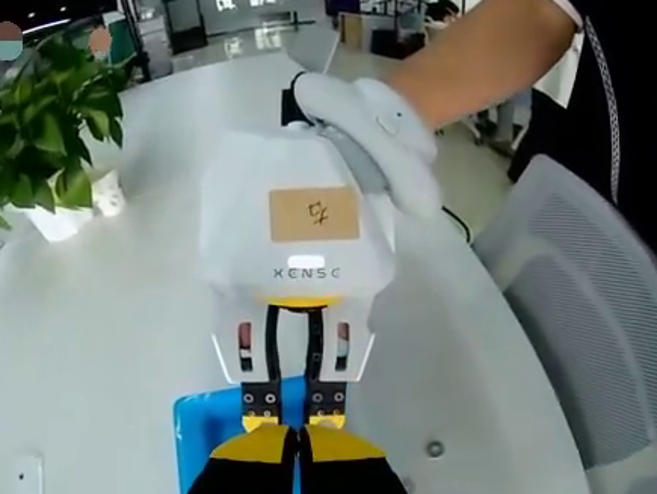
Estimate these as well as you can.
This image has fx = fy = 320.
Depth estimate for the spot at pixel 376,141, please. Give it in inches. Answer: 3.8 inches
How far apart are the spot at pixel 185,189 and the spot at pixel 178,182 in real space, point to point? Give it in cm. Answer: 3.5 centimeters
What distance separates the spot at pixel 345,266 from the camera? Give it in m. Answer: 0.093 meters
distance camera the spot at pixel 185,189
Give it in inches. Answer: 19.8 inches
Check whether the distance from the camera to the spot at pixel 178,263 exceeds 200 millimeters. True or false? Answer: True
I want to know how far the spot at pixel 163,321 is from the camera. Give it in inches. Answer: 12.6 inches
